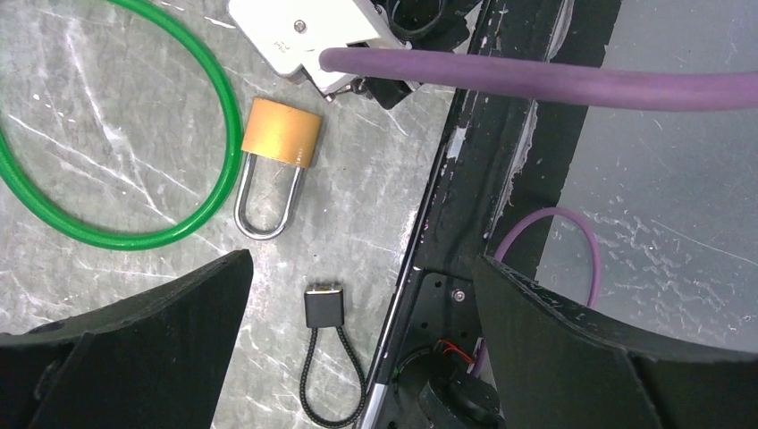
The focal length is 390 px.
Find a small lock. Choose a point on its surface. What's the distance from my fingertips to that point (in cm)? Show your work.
Where the fingertips would meet: pixel (362, 262), depth ~ 14.9 cm
Small lock: pixel (280, 138), depth ~ 31.2 cm
Forward = object depth - fingertip depth = 31.2 - 14.9 = 16.3 cm
Right of the fingertips ~ -7.3 cm
Down from the fingertips ~ -8.0 cm
Straight-line distance = sqrt(forward**2 + right**2 + down**2) = sqrt(16.3**2 + (-7.3)**2 + (-8.0)**2) = 19.6 cm
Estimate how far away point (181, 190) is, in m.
0.322
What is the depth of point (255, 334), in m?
0.344
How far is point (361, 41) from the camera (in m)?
0.159
